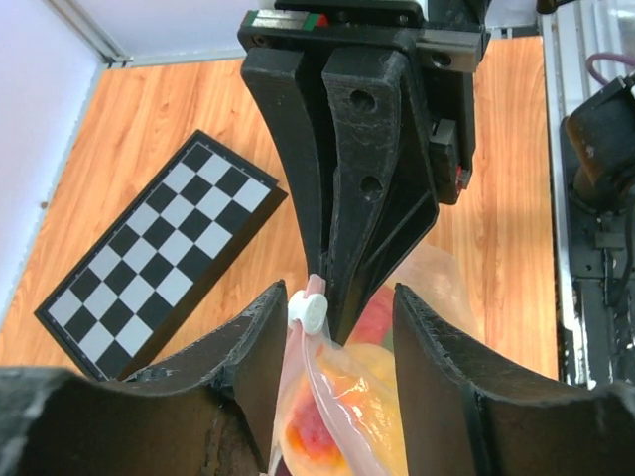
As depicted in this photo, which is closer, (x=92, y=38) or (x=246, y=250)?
(x=246, y=250)

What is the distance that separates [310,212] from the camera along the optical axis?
16.4 centimetres

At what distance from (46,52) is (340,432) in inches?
30.68

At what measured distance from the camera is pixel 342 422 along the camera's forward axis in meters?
0.165

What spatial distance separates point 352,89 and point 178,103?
2.069 ft

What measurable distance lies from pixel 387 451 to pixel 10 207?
27.09 inches

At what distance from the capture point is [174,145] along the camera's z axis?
2.141 feet

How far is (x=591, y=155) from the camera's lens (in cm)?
35.4

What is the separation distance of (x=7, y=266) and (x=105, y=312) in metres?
0.233

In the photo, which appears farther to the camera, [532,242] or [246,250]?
[246,250]

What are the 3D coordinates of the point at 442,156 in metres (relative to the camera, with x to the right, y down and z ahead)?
(0.047, -0.031, 0.160)

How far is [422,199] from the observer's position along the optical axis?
17.8 cm

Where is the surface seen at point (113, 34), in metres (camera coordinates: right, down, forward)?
(-0.352, -0.353, 0.763)

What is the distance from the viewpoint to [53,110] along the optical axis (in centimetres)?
71.0

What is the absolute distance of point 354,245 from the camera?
158mm

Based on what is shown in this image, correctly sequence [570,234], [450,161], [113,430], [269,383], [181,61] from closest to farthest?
[113,430] → [269,383] → [450,161] → [570,234] → [181,61]

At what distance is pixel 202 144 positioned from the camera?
587mm

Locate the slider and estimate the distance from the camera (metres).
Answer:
(311,313), 0.163 metres
